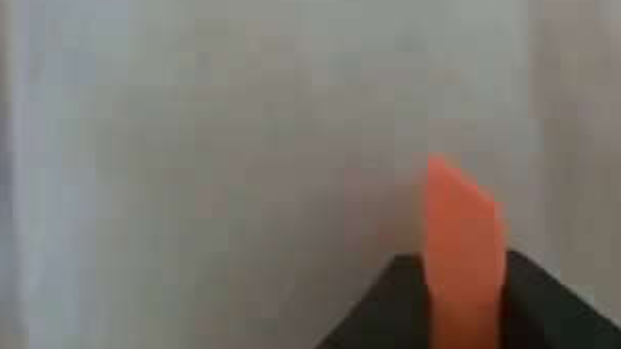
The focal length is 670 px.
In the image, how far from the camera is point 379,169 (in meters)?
0.12

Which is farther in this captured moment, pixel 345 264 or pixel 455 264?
pixel 345 264

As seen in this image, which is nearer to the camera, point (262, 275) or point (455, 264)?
point (455, 264)

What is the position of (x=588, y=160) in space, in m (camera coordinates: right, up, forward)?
(0.054, 0.003, 0.124)

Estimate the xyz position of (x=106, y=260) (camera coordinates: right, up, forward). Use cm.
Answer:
(-3.0, -1.3, 10.6)

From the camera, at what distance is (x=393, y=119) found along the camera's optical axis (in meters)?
0.12

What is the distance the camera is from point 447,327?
8.8 cm

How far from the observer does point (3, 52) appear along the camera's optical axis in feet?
0.34

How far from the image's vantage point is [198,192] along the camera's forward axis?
0.11 metres

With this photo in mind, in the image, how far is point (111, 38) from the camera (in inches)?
4.27

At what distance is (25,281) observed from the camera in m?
0.10

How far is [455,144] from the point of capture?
119 millimetres

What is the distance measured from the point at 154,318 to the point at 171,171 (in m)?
0.02

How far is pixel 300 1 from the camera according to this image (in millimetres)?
115

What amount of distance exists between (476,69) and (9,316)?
0.09m

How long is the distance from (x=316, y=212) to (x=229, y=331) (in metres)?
0.02

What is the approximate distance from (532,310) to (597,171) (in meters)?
0.06

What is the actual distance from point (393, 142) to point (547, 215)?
0.03 metres

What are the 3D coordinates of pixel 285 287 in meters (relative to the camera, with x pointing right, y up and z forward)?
(-0.004, -0.018, 0.111)

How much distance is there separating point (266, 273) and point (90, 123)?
36 millimetres

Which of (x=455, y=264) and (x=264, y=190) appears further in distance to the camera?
(x=264, y=190)
